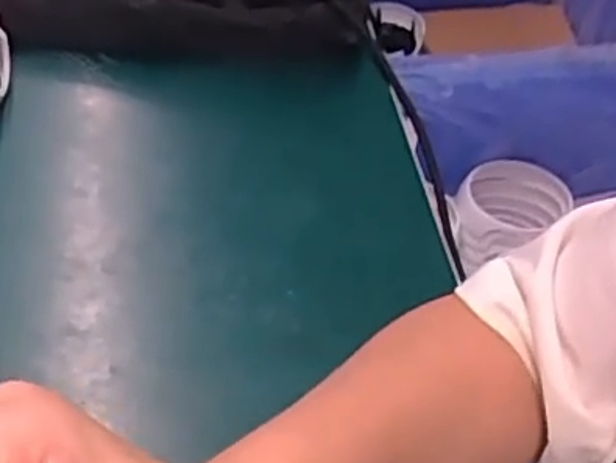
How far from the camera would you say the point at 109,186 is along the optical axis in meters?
0.49

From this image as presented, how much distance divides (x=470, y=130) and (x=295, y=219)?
46.9cm

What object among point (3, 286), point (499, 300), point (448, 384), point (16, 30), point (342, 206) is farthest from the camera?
point (16, 30)

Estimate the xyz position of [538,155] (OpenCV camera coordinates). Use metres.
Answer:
(0.239, -0.077, 0.943)

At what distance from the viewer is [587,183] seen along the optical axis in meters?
0.98

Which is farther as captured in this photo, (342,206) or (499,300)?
(342,206)

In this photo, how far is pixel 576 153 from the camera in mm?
951

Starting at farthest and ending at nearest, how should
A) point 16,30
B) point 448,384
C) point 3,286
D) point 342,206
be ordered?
point 16,30, point 342,206, point 3,286, point 448,384

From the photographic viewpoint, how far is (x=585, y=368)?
11.44 inches

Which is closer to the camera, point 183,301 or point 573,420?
point 573,420

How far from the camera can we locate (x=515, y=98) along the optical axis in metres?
0.89

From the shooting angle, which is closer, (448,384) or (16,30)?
(448,384)

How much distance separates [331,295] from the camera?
445 mm

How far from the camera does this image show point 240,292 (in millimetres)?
438

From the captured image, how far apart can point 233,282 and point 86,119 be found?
16.3 centimetres

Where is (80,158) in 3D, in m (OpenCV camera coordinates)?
(-0.134, -0.042, 0.504)

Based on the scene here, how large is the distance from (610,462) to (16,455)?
21.7cm

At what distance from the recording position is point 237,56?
0.56m

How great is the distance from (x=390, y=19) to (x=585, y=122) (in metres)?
0.43

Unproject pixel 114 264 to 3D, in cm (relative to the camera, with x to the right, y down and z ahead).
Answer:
(-10.1, 1.7, 44.5)

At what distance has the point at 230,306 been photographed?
0.43 metres

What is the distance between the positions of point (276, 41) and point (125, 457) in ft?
1.39

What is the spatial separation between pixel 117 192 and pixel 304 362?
14.9 cm
